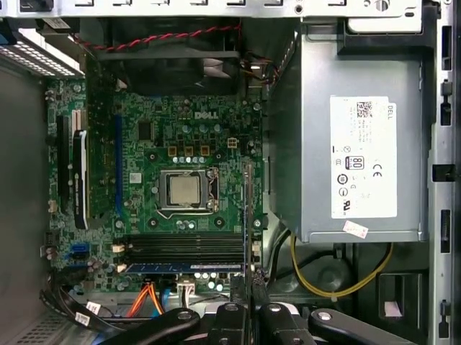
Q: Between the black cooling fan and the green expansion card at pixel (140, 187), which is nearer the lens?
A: the black cooling fan
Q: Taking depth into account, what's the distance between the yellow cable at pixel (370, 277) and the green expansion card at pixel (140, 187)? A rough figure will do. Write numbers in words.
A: twenty-five centimetres
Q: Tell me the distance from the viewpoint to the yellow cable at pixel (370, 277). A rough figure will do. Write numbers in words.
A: twenty-five centimetres
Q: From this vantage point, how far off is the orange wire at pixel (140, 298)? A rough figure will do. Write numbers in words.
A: twenty-nine centimetres
